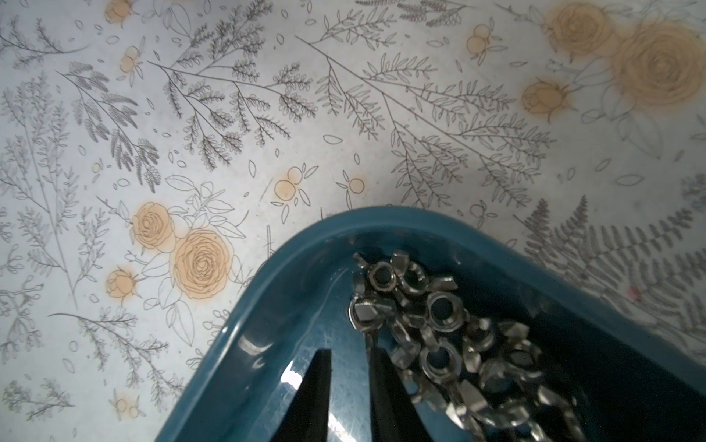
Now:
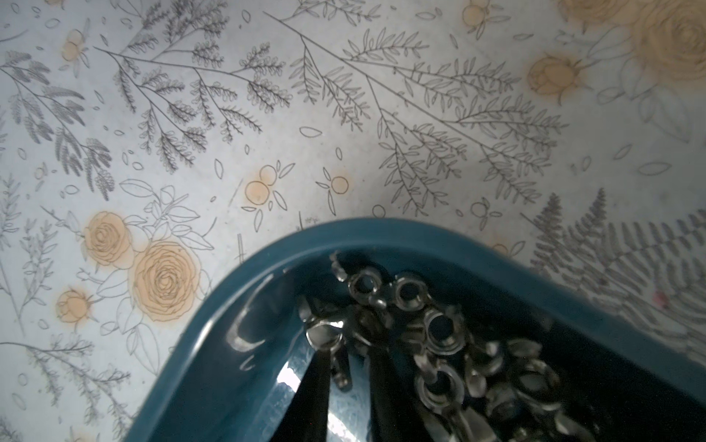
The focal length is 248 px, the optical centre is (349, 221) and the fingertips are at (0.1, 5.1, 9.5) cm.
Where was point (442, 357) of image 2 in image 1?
[443, 334]
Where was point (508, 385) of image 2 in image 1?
[499, 360]
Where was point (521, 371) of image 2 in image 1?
[511, 349]
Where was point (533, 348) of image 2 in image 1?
[521, 330]
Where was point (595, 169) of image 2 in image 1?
[579, 179]
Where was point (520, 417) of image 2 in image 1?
[509, 391]
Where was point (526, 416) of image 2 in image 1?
[513, 389]
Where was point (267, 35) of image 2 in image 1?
[298, 56]
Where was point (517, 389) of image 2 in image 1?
[506, 361]
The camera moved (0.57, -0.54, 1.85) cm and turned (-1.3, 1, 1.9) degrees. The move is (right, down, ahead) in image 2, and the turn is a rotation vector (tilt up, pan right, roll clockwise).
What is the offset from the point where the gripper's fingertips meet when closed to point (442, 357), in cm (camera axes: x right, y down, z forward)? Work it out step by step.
In image 1: (443, 334)
Lens distortion: small
Corrected for the turn = (443, 334) rotated by (1.3, -1, -1.9) degrees = (441, 324)
Shift in y = 324 − 357 = -33 px
Pixels from centre = 324 − 221 = 103 px
Depth = (focal length × move down − pixels from centre × move ahead) / shift = (248 × (-0.54) − 103 × 1.85) / (-33) = (-133.92 − 190.55) / (-33) = -324.47 / (-33) = 9.8 cm
Right of the camera ≈ 3.7 cm
Down from the camera ≈ 5.0 cm
From the fingertips = (right, down, depth) − fingertips = (3.7, 5.0, 9.8) − (0.1, 5.1, 9.5) = (3.6, -0.1, 0.3) cm
Between the fingers? maybe
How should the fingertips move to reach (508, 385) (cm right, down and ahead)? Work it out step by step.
In image 1: (499, 360)
Lens distortion: small
Corrected for the turn = (499, 360) rotated by (1.3, -1, -1.9) degrees = (496, 346)
Shift in y = 346 − 385 = -39 px
Pixels from centre = 346 − 221 = 125 px
Depth = (focal length × move down − pixels from centre × move ahead) / shift = (248 × (-0.54) − 125 × 1.85) / (-39) = (-133.92 − 231.25) / (-39) = -365.17 / (-39) = 9.4 cm
Right of the camera ≈ 6.0 cm
Down from the camera ≈ 5.8 cm
From the fingertips = (right, down, depth) − fingertips = (6.0, 5.8, 9.4) − (0.1, 5.1, 9.5) = (5.9, 0.7, -0.1) cm
Between the fingers? no
